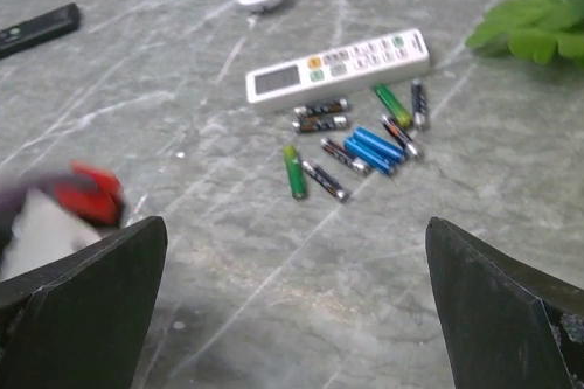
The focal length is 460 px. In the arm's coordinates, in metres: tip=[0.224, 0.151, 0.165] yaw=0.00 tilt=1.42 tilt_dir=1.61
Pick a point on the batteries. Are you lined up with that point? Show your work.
Batteries: pixel (354, 145)
Going straight down, the gripper lands at: (371, 332)
Error right in the picture ≈ -0.002 m
Error up in the picture ≈ 0.132 m
Picture right, in the arm's axes = (cos(yaw), sin(yaw)) = (cos(0.00), sin(0.00)) = (1.000, 0.000)
Picture up, in the arm's axes = (-sin(yaw), cos(yaw)) = (0.000, 1.000)
Move = error right × picture right + error up × picture up = -0.002 × (1.000, 0.000) + 0.132 × (0.000, 1.000) = (-0.002, 0.132) m
Target = tip + move = (0.224, 0.151) + (-0.002, 0.132) = (0.222, 0.283) m
Distance to move = √((-0.002)² + 0.132²) = 0.132 m
Lined up (within 0.02 m)? 0.132 ≥ 0.02, so no
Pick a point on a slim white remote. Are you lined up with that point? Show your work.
Slim white remote: pixel (336, 66)
Going straight down, the gripper lands at: (371, 332)
Error right in the picture ≈ -0.011 m
Error up in the picture ≈ 0.204 m
Picture right, in the arm's axes = (cos(yaw), sin(yaw)) = (cos(0.00), sin(0.00)) = (1.000, 0.000)
Picture up, in the arm's axes = (-sin(yaw), cos(yaw)) = (0.000, 1.000)
Move = error right × picture right + error up × picture up = -0.011 × (1.000, 0.000) + 0.204 × (0.000, 1.000) = (-0.011, 0.204) m
Target = tip + move = (0.224, 0.151) + (-0.011, 0.204) = (0.213, 0.355) m
Distance to move = √((-0.011)² + 0.204²) = 0.204 m
Lined up (within 0.02 m)? 0.204 ≥ 0.02, so no
